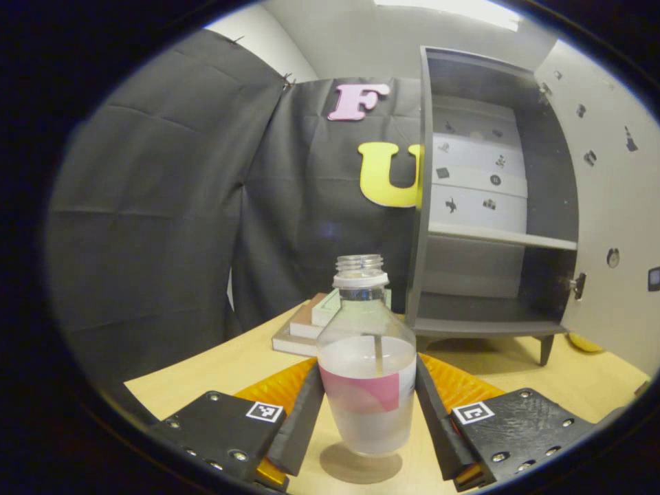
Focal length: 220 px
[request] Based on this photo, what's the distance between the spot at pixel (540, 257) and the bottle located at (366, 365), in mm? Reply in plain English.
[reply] The 3D distance between the spot at pixel (540, 257) and the bottle located at (366, 365) comes to 648 mm.
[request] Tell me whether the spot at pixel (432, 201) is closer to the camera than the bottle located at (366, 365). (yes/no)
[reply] No.
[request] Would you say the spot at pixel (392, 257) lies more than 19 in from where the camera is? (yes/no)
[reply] Yes.
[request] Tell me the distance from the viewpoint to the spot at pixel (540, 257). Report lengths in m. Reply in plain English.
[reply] From the lens, the spot at pixel (540, 257) is about 0.403 m away.
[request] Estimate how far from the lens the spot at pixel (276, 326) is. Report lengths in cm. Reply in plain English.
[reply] The range from the camera to the spot at pixel (276, 326) is 63.3 cm.
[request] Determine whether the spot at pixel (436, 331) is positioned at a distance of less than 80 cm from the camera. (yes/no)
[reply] Yes.
